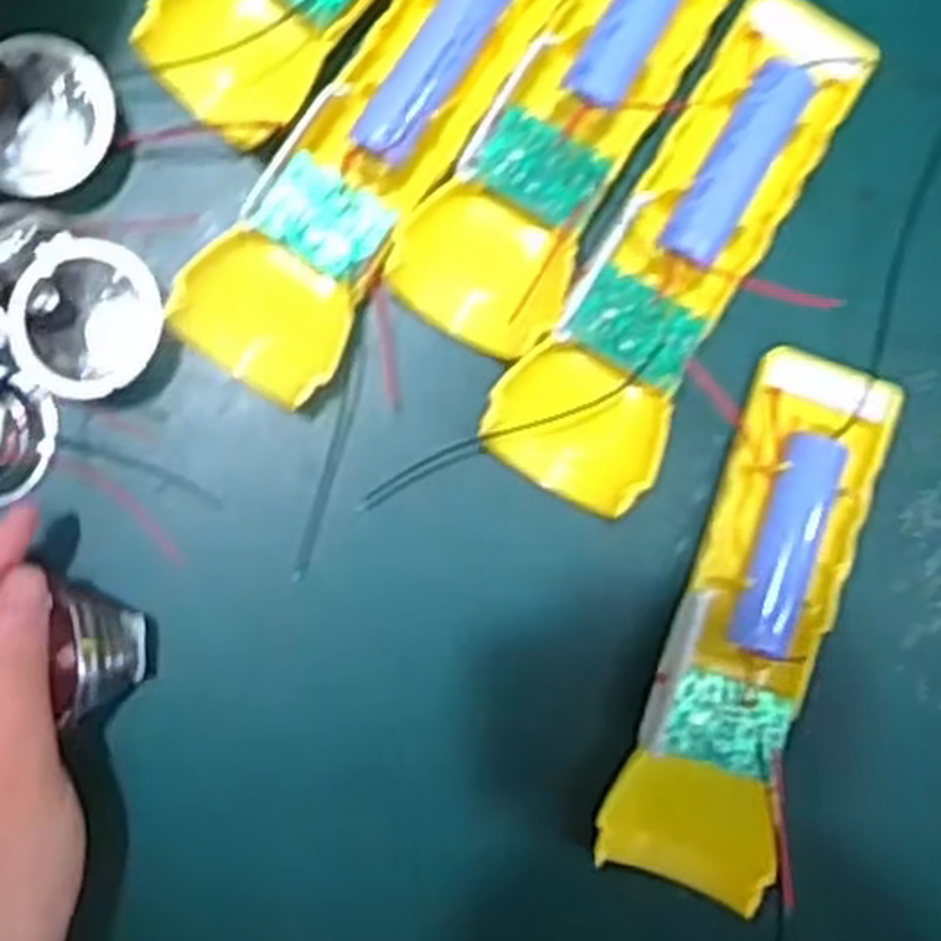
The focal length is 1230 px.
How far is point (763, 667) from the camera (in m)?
0.357
